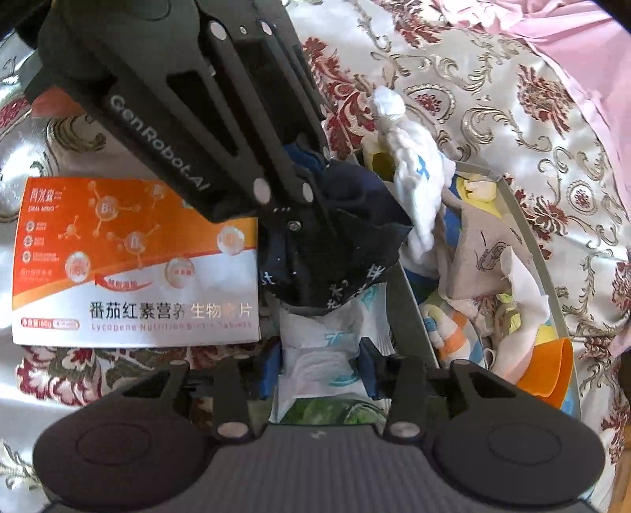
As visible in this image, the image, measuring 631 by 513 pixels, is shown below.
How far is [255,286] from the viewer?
13.7 cm

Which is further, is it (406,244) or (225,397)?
(406,244)

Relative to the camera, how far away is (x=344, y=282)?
13.3 cm

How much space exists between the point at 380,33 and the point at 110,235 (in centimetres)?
39.1

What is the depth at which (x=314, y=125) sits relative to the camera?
0.110 meters

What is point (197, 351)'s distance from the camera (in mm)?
142

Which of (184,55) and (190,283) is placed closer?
(184,55)

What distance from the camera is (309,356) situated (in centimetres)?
12.7

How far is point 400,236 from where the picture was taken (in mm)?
127

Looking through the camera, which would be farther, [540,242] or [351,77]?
[540,242]

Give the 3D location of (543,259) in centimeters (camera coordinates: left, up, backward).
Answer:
(-27.6, 1.9, -28.2)

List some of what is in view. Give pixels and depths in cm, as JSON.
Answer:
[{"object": "white packet", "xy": [327, 355], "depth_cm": 12.8}]

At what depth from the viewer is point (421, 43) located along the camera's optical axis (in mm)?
319

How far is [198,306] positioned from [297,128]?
87mm

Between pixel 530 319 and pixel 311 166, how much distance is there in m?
0.168

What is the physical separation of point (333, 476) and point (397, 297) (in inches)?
5.36

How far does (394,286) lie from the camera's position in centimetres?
17.0

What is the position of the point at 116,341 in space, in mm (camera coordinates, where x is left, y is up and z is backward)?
(85, -28, -99)
